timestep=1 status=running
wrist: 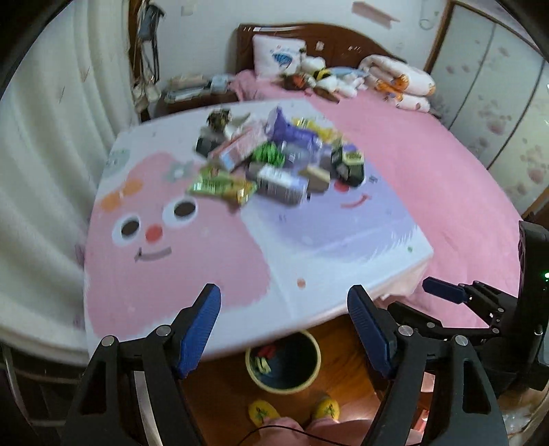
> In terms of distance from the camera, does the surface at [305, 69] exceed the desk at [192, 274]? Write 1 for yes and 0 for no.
1
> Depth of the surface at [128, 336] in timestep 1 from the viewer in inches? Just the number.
9.0
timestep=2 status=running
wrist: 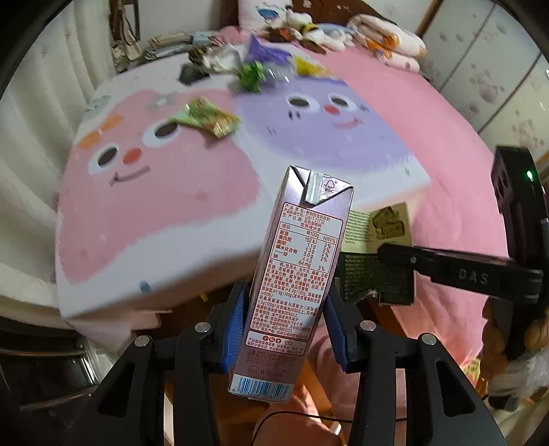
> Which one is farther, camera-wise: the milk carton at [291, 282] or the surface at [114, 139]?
surface at [114, 139]
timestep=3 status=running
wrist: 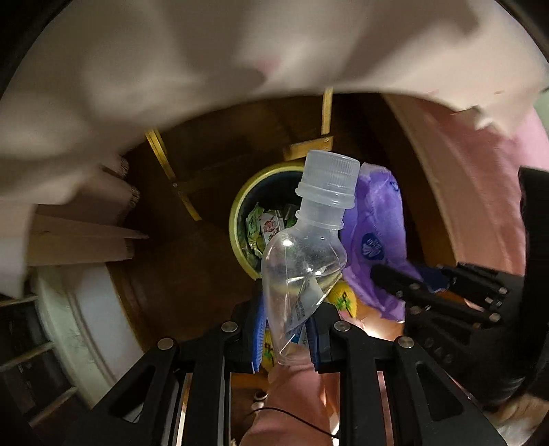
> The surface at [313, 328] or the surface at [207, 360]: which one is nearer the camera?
surface at [207, 360]
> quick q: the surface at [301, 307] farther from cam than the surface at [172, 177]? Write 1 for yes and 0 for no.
0
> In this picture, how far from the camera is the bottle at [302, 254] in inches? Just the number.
4.0
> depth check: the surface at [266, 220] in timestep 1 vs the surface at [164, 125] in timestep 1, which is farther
surface at [164, 125] in timestep 1
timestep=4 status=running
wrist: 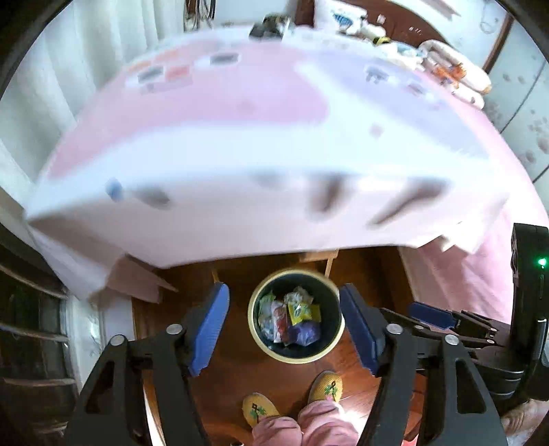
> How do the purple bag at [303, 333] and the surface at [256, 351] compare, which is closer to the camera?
purple bag at [303, 333]
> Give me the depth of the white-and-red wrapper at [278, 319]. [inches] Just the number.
23.3
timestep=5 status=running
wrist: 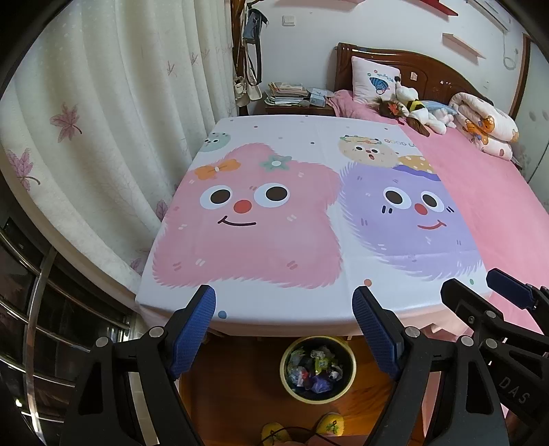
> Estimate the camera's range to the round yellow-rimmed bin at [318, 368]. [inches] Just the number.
26.8
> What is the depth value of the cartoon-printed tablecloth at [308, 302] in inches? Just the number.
12.0
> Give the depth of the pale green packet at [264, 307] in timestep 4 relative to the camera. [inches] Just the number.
23.9
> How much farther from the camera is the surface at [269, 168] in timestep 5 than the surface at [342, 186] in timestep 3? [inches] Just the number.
15.6
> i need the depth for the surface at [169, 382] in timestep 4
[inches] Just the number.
2.0
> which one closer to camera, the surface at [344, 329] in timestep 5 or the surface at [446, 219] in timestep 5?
surface at [344, 329] in timestep 5
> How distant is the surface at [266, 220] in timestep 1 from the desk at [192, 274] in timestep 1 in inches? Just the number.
6.0
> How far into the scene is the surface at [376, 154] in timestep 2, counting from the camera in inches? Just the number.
12.5
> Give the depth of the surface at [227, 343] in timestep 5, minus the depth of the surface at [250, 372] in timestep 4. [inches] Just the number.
9.5
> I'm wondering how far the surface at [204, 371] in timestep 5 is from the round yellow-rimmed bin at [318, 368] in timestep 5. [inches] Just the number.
19.5
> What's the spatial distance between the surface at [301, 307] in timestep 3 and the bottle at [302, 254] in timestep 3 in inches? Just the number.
1.0
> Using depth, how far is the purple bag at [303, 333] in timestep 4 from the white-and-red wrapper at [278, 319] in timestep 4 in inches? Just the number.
3.4
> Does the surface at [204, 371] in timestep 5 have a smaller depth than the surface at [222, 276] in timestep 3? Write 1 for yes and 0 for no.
0
